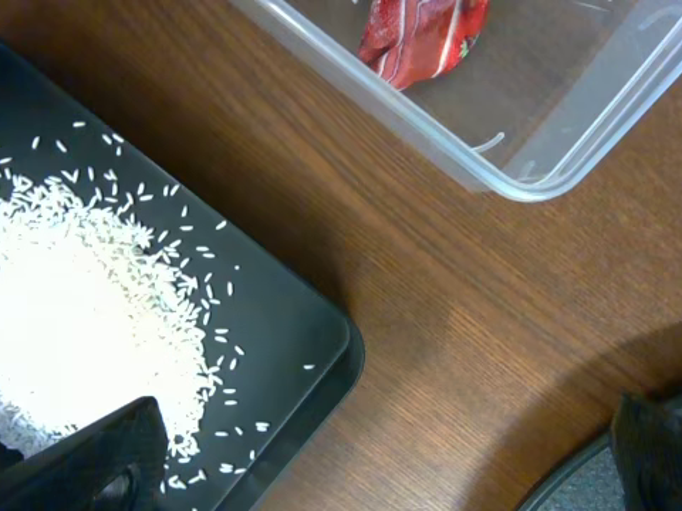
how should the end effector move to reach the shallow black tray seen at (0, 105), relative to itself
Roughly is fine. Spell it out.
left twenty centimetres; up four centimetres; forward seventeen centimetres
Compared with the jaws, is the red snack wrapper on the left or the right?
right
In this picture, how far from the camera is the red snack wrapper? Roughly is fine. Spell it out.
twenty-two centimetres
